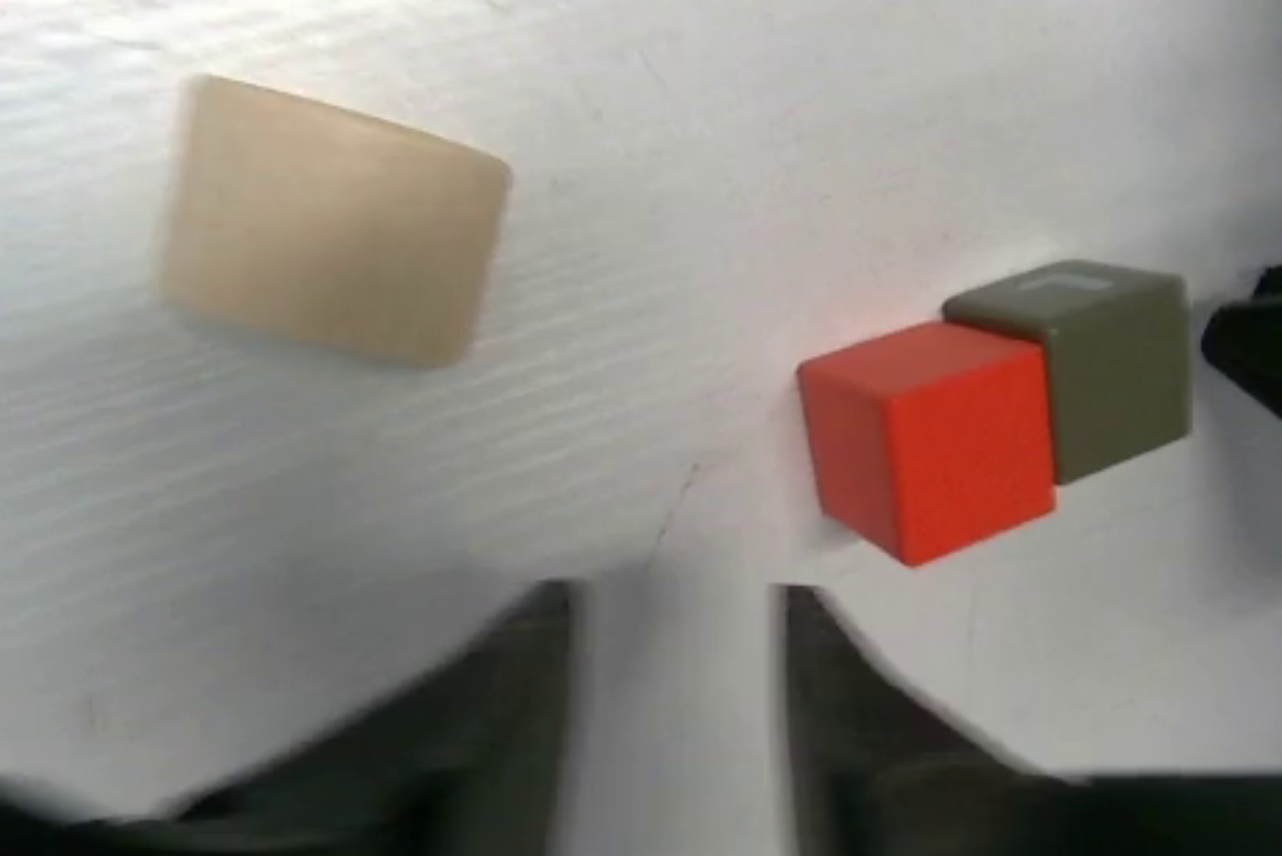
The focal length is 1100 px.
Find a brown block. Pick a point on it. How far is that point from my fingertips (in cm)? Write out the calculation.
Where the fingertips would meet: at (675, 608), depth ≈ 14.9 cm
Brown block: at (330, 224), depth ≈ 13.9 cm
Ahead = object depth - fingertip depth = 13.9 - 14.9 = -1.0 cm
Right of the fingertips ≈ -4.4 cm
Down from the fingertips ≈ -5.0 cm
Distance = sqrt(ahead^2 + right^2 + down^2) = sqrt((-1.0)^2 + (-4.4)^2 + (-5.0)^2) = 6.7 cm
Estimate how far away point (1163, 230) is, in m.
0.22
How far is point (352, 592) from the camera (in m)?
0.17
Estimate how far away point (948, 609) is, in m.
0.22
